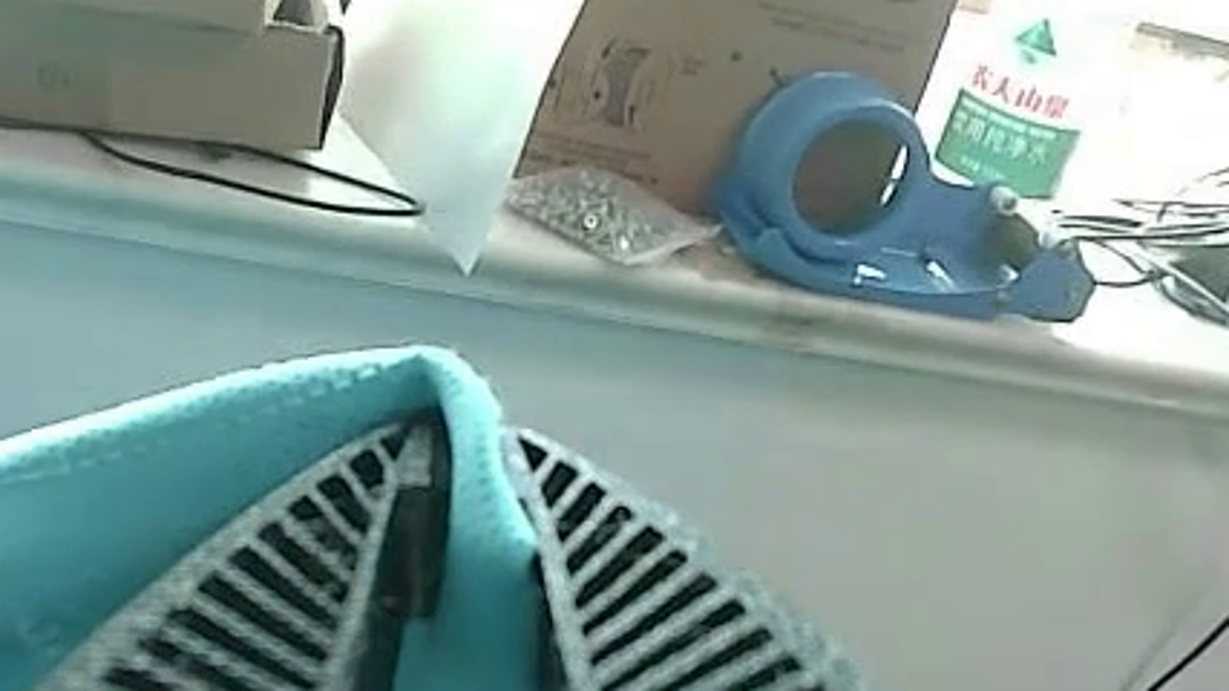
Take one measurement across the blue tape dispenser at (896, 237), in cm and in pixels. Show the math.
Physical size: about 14.2 cm
Endpoints: (751, 121), (993, 316)
Apparent size = sqrt((993 - 751)^2 + (316 - 121)^2) = 311 px
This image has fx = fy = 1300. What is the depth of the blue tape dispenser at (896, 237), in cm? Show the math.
Depth = focal length * physical size / apparent size = 1300 * 14.2 / 311 = 59.4 cm
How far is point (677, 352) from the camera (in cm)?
57.4
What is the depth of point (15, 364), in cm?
54.3
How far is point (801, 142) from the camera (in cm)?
59.1
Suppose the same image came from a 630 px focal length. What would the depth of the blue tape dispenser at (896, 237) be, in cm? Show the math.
Depth = focal length * physical size / apparent size = 630 * 14.2 / 311 = 28.8 cm
